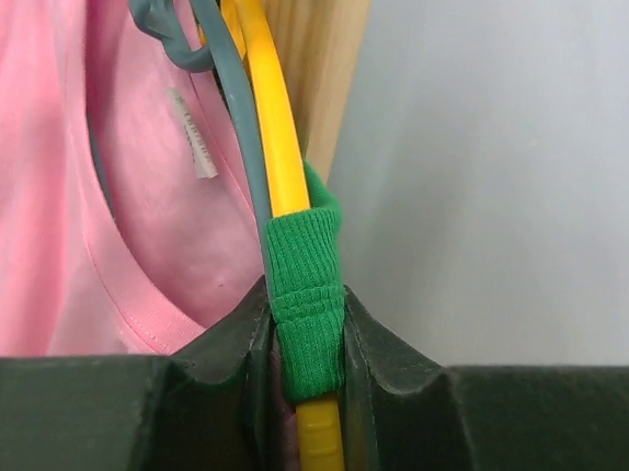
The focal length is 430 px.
Which sits further from the lens, the surface at x=158, y=215 or the surface at x=286, y=346?
The surface at x=158, y=215.
What is the Euclidean distance between the surface at x=158, y=215 and the surface at x=366, y=121? Don't use digits.
Seven inches.
What's the depth to the surface at x=493, y=295? Don't use digits.
Eleven inches.
Camera distance of the surface at x=182, y=152? Don't use digits.
Six inches.
Is the surface at x=287, y=134 or is the surface at x=402, y=0 the farther one from the camera?
The surface at x=402, y=0.
What distance is there between the surface at x=402, y=0 and the surface at x=287, y=134? Don't use digits.
Seven inches.
